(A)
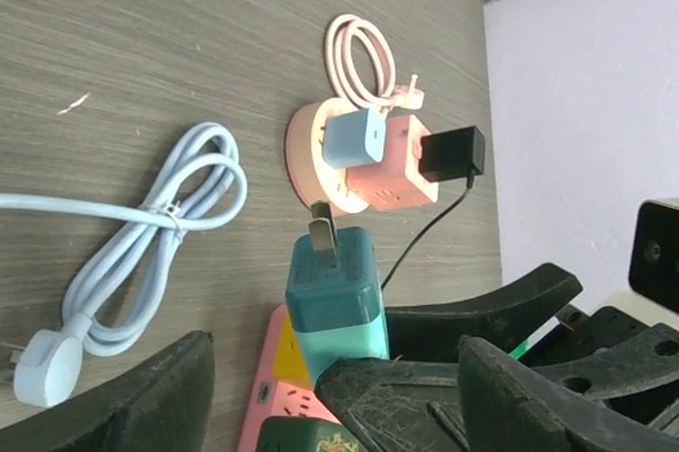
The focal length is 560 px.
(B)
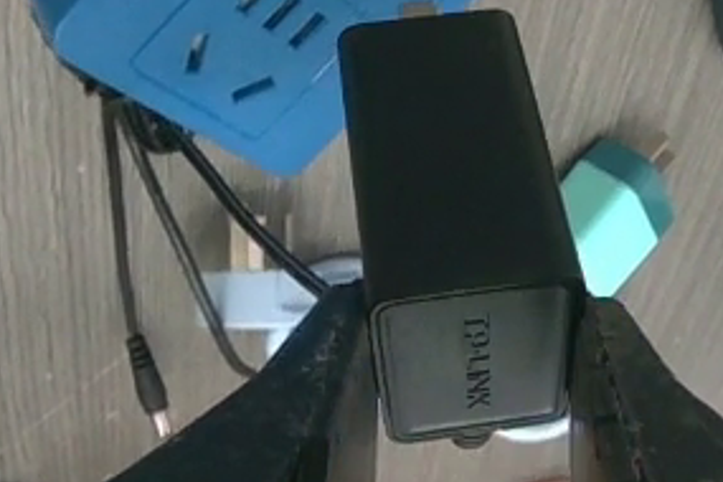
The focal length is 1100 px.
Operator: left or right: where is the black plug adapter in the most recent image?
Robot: Right
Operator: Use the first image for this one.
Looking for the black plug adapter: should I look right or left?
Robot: Right
